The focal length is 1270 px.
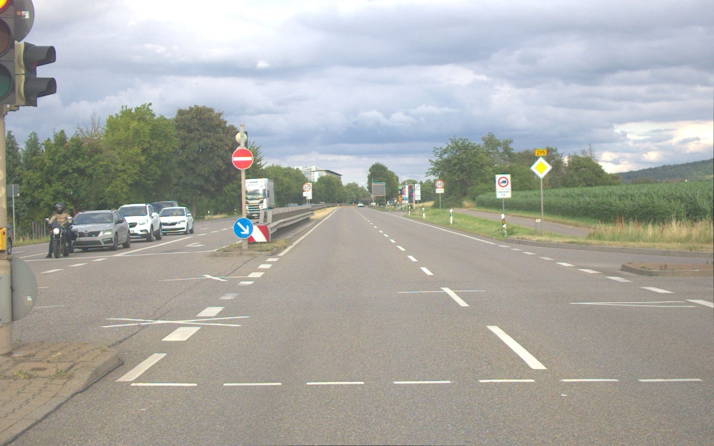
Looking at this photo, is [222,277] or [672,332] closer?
[672,332]

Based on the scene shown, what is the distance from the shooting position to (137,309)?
18290mm

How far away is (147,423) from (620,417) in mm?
3291

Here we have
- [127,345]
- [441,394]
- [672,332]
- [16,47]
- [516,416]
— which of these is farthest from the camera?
[672,332]

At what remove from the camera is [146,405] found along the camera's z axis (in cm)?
956

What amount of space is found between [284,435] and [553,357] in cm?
467

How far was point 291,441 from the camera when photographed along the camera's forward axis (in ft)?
26.3

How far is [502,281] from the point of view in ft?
79.9

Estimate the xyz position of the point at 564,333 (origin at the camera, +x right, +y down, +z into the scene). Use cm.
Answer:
(243, 132, 1472)

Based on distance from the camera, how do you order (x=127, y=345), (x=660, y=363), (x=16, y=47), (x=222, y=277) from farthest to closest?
(x=222, y=277), (x=127, y=345), (x=660, y=363), (x=16, y=47)

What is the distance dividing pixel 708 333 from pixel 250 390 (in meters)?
6.86

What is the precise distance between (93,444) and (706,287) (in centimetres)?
1680

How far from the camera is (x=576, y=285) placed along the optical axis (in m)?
23.2

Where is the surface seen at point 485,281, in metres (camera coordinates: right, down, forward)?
(2.51, 1.20, 24.40)

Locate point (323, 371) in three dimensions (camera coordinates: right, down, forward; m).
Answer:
(-0.28, 1.37, 11.48)

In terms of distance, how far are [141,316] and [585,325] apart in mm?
5838

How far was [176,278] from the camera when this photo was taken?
85.1 feet

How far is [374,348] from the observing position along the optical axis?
13.3m

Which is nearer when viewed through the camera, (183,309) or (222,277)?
(183,309)

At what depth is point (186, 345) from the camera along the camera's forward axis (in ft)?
44.4

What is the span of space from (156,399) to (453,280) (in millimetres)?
15203

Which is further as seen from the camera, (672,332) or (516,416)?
(672,332)

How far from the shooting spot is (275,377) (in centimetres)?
1109
